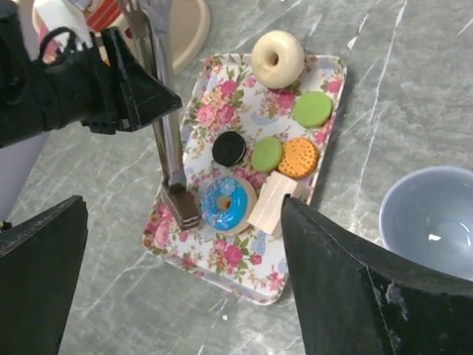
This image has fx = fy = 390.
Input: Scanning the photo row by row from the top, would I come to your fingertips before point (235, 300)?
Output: yes
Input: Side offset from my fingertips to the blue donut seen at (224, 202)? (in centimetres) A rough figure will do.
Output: 4 centimetres to the right
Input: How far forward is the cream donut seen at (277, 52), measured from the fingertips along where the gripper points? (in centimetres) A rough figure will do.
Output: 32 centimetres
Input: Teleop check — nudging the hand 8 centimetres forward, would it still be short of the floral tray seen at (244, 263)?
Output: yes
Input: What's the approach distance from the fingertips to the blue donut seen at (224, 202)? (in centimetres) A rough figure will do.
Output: 17 centimetres
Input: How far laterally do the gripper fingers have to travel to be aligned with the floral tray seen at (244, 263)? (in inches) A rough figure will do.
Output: 2 inches to the right
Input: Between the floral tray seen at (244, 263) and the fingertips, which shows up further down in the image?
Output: the floral tray seen at (244, 263)
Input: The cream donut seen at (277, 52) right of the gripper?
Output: yes
